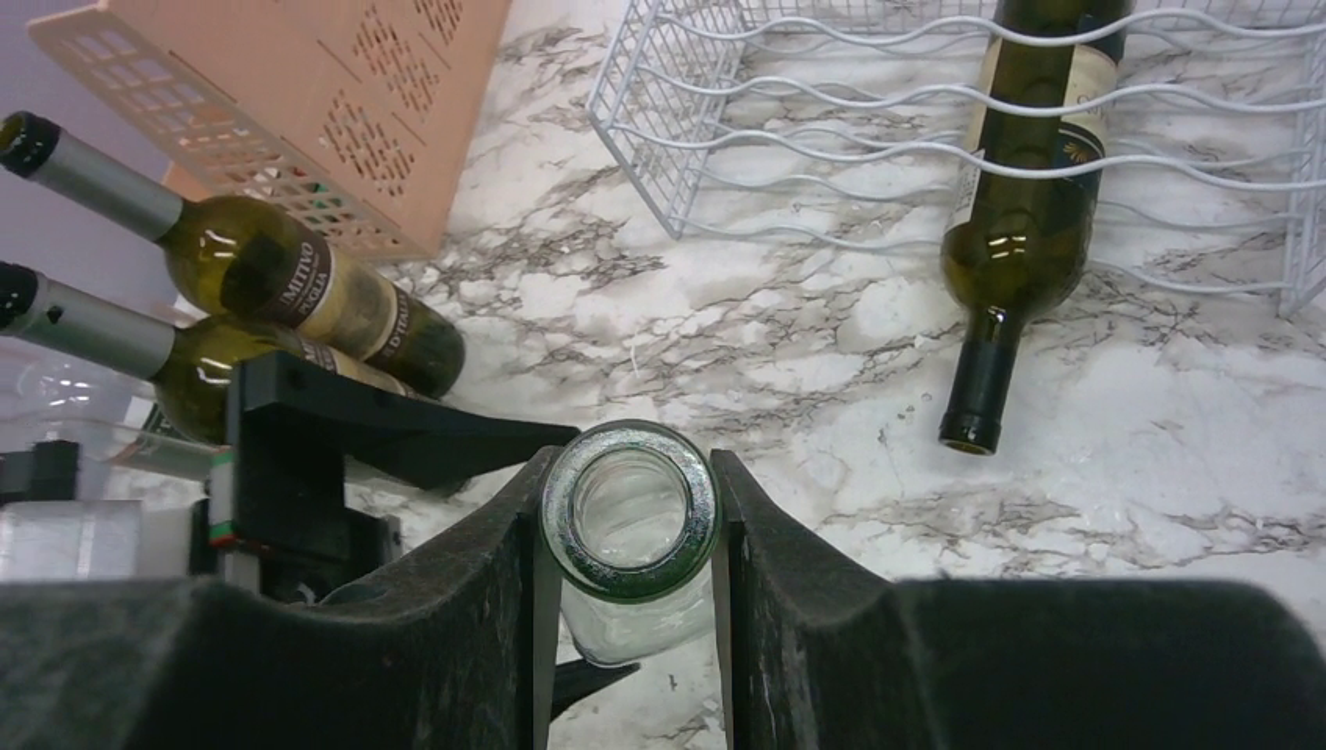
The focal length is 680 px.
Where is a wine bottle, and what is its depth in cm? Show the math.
Location: (177, 358)
Endpoints: (184, 433), (211, 317)
Apparent size = sqrt((211 - 184)**2 + (433 - 317)**2) = 119 px
Physical size ~ 6.0 cm
Distance from the camera = focal length * physical size / apparent size = 680 * 6.0 / 119 = 34.3 cm
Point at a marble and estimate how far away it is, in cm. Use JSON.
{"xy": [771, 342], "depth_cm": 45.8}
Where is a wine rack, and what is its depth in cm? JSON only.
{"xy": [781, 108], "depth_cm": 51.8}
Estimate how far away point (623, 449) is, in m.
0.13
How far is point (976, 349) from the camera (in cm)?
36.2
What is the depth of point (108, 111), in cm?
68.2
